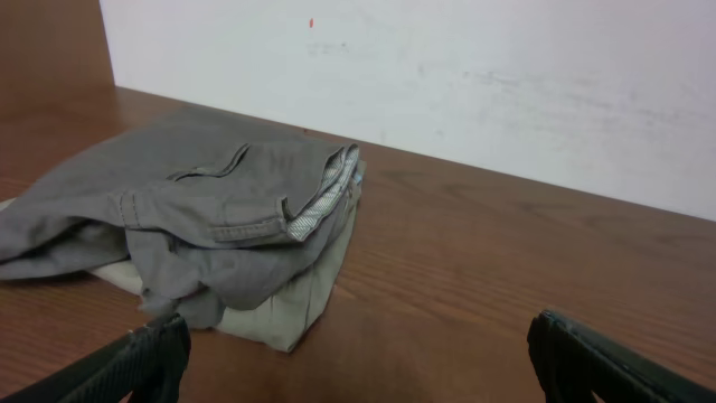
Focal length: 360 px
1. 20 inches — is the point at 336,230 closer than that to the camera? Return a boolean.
True
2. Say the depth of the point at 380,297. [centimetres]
Roughly 33.0 centimetres
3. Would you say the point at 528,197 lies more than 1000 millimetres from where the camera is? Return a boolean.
False
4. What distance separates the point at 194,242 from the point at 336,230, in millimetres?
Roughly 141 millimetres
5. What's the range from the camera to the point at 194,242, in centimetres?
Roughly 23.5 centimetres
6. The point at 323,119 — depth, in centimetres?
Roughly 61.7 centimetres
